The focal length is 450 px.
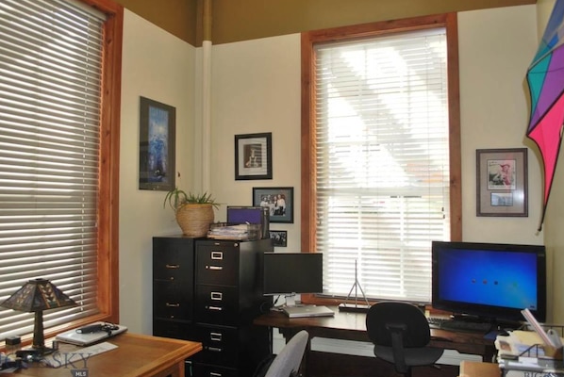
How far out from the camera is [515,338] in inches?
66.0

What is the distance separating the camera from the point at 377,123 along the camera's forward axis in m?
3.53

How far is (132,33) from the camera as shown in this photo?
329 centimetres

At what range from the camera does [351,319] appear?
3091 millimetres

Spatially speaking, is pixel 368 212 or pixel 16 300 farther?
pixel 368 212

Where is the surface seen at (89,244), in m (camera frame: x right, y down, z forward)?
(-1.27, 0.37, 2.97)

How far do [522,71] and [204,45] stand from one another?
254cm

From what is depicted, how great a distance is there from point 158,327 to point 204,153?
148cm

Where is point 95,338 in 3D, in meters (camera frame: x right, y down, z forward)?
(-0.99, 0.80, 2.41)

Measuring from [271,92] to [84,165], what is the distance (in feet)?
5.34

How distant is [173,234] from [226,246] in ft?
2.38

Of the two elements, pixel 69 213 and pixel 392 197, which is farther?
pixel 392 197

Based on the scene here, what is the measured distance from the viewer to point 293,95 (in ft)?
12.3

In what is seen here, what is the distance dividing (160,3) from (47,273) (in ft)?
7.36

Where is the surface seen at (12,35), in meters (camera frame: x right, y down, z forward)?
(-1.47, -0.84, 2.46)

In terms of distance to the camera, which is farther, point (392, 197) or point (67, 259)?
point (392, 197)

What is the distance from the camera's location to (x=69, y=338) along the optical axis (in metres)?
2.39

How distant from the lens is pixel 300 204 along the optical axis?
3.67 meters

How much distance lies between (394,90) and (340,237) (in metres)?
1.22

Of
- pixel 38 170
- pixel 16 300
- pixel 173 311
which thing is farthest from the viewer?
pixel 173 311

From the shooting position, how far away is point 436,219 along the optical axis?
11.0ft

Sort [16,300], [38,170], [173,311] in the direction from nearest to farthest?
[16,300] → [38,170] → [173,311]

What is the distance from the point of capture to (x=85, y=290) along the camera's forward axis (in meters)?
2.94
